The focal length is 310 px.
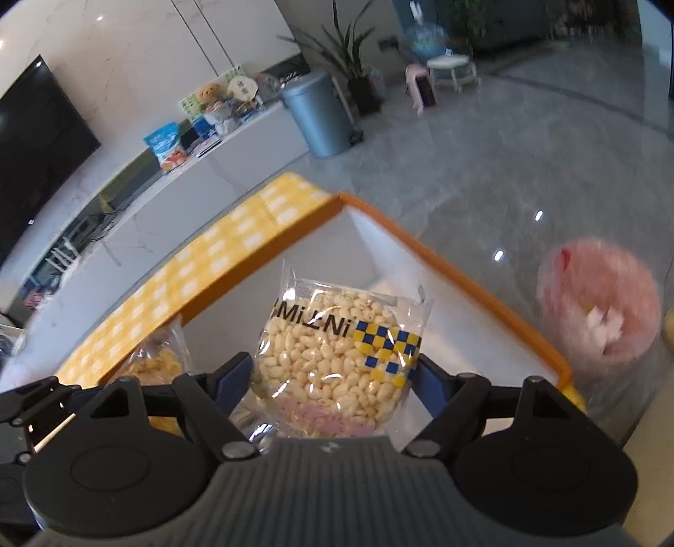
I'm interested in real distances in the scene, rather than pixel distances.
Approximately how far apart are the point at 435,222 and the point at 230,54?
4.511 ft

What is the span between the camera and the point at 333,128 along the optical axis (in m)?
1.350

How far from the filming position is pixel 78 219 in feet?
4.377

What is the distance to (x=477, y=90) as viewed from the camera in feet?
4.600

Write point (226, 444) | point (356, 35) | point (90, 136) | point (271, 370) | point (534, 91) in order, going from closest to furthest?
point (226, 444) → point (271, 370) → point (90, 136) → point (534, 91) → point (356, 35)

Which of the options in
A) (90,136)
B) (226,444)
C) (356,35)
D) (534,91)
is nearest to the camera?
(226,444)

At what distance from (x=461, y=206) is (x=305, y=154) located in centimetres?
94.0

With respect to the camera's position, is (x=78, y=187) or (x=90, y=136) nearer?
(x=90, y=136)

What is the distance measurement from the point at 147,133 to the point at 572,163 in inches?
76.58

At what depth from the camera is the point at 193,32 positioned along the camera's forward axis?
1.109 m

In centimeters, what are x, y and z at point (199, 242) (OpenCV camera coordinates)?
(-24.6, -7.8, 54.9)

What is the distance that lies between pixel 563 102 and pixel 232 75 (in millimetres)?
1746

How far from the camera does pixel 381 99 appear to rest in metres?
1.662

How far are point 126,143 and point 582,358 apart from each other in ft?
6.260

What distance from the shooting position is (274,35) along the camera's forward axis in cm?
131.3

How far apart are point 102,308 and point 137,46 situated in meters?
1.414

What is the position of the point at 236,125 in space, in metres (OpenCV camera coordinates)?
(-0.480, -0.803, 1.399)

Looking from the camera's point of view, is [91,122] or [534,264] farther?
[91,122]

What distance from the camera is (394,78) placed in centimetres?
175.9

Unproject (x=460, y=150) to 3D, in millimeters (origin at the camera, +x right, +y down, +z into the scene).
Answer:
(521, -541, 1123)

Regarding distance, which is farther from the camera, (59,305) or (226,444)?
(59,305)

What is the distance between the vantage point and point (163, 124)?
133.4 cm

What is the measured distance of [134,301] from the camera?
1.729 ft
